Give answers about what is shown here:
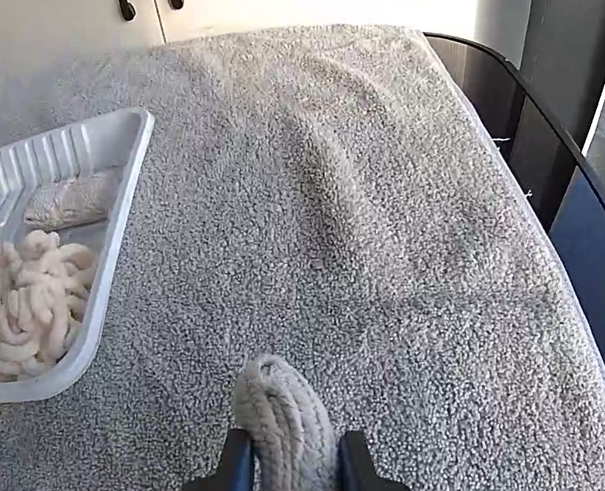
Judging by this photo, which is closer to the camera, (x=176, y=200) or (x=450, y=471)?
(x=450, y=471)

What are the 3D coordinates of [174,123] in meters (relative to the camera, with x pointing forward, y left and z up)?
(0.302, 0.088, 0.088)

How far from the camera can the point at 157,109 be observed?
1.056 ft

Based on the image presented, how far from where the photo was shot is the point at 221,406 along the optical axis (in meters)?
0.157

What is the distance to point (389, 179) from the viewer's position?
0.789 feet

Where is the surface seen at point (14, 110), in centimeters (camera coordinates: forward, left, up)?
(38.5, 29.1, 15.4)

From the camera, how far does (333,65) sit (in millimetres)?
342

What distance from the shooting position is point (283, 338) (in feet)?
0.578

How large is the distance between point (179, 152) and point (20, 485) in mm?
209

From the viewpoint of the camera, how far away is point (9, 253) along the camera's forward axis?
0.177m

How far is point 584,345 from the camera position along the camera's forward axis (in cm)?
16.2

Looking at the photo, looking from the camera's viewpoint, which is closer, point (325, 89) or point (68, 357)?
point (68, 357)

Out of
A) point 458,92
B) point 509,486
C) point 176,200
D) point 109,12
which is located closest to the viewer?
point 509,486

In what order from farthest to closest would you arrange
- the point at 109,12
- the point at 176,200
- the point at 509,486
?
1. the point at 109,12
2. the point at 176,200
3. the point at 509,486

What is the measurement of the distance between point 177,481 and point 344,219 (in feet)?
0.447

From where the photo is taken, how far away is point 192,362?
171 mm

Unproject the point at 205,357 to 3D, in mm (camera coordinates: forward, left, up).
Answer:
(172, 38, -44)

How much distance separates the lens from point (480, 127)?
0.279 m

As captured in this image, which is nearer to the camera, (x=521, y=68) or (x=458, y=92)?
(x=458, y=92)

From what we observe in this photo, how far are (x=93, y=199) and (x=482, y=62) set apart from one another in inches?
14.39

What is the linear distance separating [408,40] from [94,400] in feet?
1.251

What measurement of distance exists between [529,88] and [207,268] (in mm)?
303

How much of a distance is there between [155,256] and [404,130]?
16.7cm
